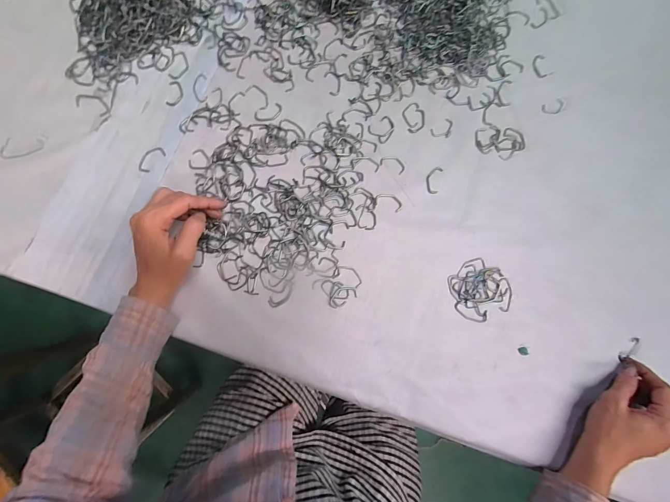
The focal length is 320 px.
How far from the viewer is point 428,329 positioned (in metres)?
0.397

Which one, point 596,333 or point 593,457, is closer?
point 593,457

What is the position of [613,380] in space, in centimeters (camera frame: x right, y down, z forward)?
(33.8, 15.8, 39.3)

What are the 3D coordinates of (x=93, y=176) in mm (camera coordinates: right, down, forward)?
(-291, -90, 391)

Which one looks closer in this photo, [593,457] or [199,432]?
[593,457]

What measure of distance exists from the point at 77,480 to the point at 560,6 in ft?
2.518

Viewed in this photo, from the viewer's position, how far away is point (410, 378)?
0.389 m

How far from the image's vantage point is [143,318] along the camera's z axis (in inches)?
12.68

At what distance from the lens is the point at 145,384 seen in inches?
12.77

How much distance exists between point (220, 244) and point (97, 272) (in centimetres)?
14.5

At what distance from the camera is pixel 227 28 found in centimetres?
42.5

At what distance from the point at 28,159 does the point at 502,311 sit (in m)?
0.607

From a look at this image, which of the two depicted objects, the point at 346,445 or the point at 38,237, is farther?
the point at 346,445

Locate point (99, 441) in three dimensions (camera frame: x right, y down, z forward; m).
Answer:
(-0.203, 0.164, 0.278)

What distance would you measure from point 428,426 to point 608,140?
432mm

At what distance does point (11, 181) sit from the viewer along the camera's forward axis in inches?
15.15

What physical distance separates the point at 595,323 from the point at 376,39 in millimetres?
466

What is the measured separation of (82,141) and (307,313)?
0.346 m

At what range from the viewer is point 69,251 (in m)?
0.378

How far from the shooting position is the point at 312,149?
41.3 cm

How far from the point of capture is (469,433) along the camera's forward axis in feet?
1.260
